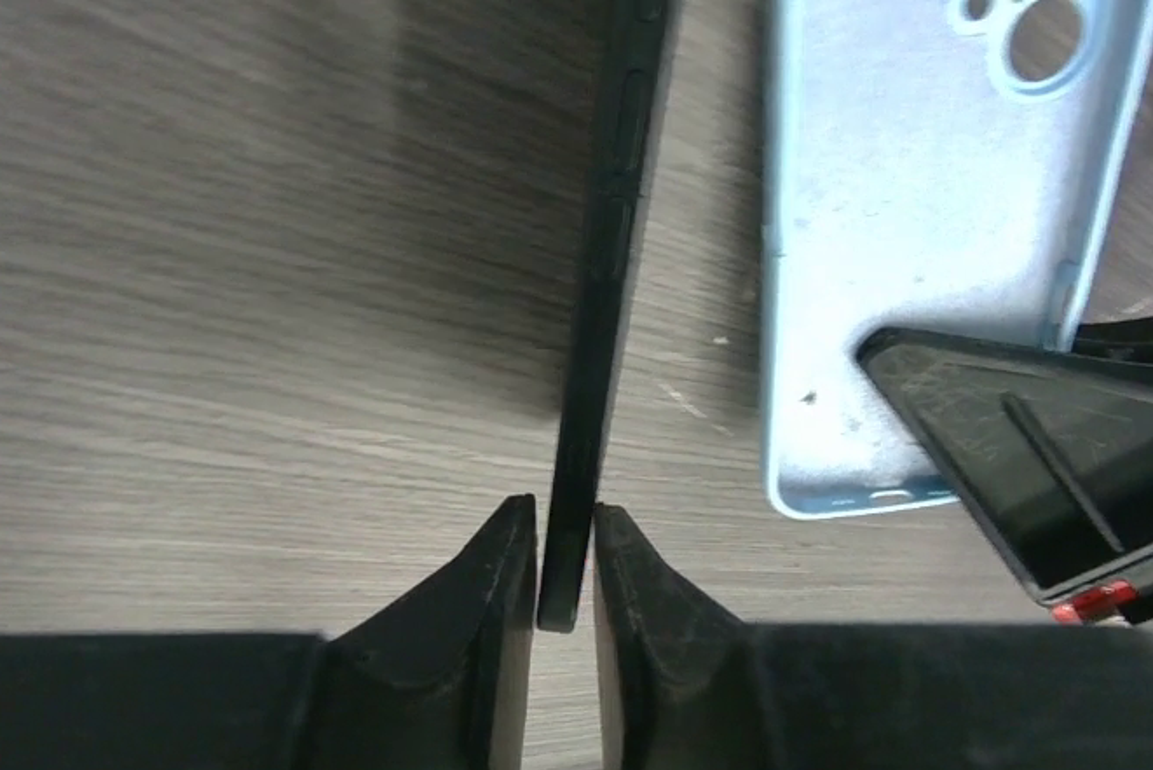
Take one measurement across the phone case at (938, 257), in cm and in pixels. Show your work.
Actual size ≈ 8.2 cm
Opposite edges: (765, 253), (1095, 262)
Apparent size = √((1095 - 765)² + (262 - 253)²) = 330 px
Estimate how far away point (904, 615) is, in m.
0.367
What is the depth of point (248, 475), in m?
0.170
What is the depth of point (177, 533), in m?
0.171
